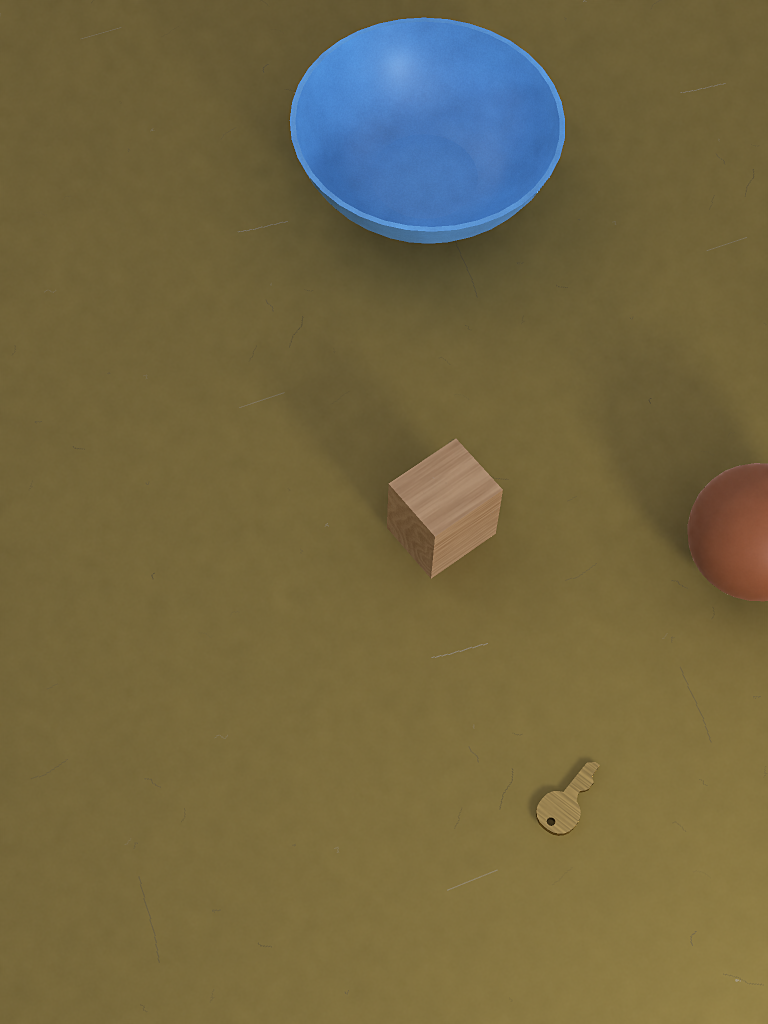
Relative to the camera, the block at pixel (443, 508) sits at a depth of 0.799 m.
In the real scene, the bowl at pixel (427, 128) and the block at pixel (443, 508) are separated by 0.271 m, point to point.
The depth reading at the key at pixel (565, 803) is 0.776 m.
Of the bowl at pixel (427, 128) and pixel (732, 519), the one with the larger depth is the bowl at pixel (427, 128).
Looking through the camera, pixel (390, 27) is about 0.937 m away.
